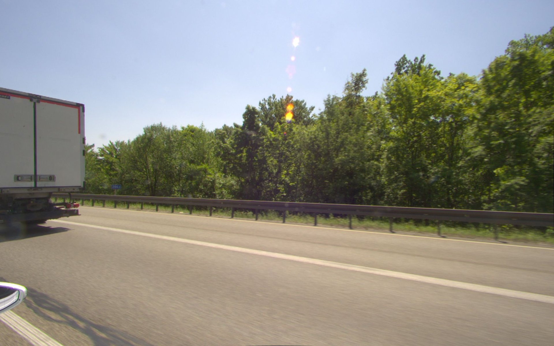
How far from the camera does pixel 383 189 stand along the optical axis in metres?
19.3

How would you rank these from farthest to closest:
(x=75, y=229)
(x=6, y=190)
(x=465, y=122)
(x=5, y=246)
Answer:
(x=465, y=122), (x=75, y=229), (x=6, y=190), (x=5, y=246)

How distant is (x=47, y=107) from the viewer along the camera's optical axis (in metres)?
8.11

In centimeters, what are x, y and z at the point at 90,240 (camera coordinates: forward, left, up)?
(731, 483, -155)

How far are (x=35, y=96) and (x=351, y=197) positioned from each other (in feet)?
54.0

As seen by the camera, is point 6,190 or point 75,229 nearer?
point 6,190

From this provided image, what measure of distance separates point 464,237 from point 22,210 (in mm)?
12376

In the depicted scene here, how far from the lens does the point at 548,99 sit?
1359 centimetres

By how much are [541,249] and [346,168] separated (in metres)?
11.0

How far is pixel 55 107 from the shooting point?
8.29 metres

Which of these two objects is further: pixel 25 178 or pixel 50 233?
pixel 50 233

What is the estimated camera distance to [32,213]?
8.34 meters

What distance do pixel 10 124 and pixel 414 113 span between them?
18.7 metres

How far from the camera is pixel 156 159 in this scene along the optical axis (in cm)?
2313

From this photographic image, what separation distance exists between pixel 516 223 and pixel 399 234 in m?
2.75

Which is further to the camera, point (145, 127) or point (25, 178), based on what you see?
point (145, 127)

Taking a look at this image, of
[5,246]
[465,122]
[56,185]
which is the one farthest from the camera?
[465,122]

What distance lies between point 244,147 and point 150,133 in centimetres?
917

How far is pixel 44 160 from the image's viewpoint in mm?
7960

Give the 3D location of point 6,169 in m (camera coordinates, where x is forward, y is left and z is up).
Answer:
(7.35, 7.02, 0.23)

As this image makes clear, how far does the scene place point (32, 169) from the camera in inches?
307

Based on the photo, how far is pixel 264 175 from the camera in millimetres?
22189

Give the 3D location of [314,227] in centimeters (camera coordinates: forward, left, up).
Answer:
(992, -129, -164)
